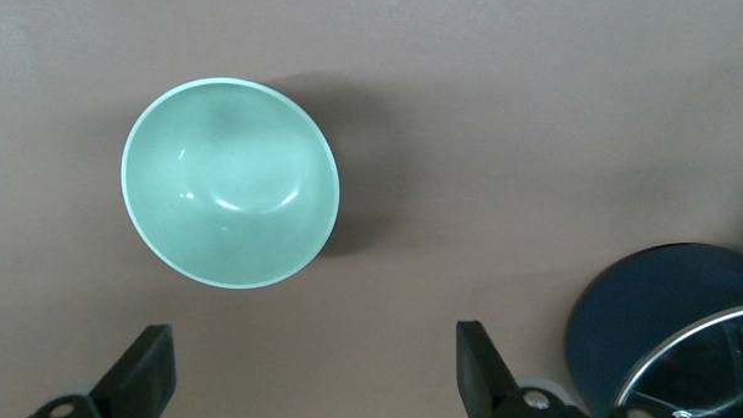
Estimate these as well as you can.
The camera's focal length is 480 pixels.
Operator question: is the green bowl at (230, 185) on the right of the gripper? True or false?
False
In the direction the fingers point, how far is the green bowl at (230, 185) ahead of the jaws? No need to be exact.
Roughly 18 centimeters.
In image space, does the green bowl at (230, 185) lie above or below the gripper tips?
Above.
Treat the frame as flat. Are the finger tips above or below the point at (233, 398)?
Above.
